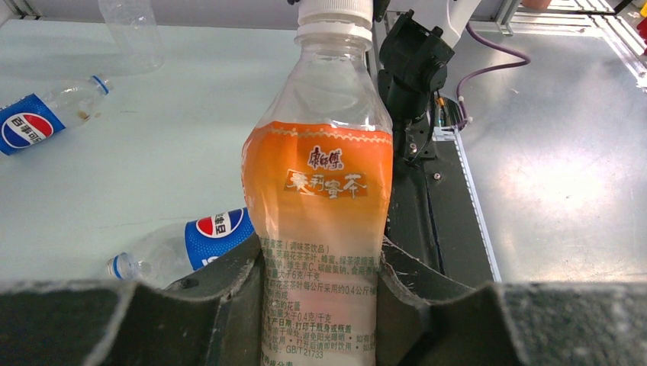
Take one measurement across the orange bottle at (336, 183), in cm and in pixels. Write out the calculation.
Physical span ~ 4.4 cm
Edges: (243, 183), (390, 183)
Span in the image = 390 - 243 = 147 px
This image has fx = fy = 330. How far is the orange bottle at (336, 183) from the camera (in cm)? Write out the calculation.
Distance from the camera = focal length * physical span / span in the image = 330 * 4.4 / 147 = 9.9 cm
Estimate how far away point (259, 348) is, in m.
0.091
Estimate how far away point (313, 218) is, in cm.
9.1
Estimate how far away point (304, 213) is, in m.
0.091
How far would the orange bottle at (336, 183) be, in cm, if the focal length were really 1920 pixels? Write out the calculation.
Distance from the camera = focal length * physical span / span in the image = 1920 * 4.4 / 147 = 57.5 cm
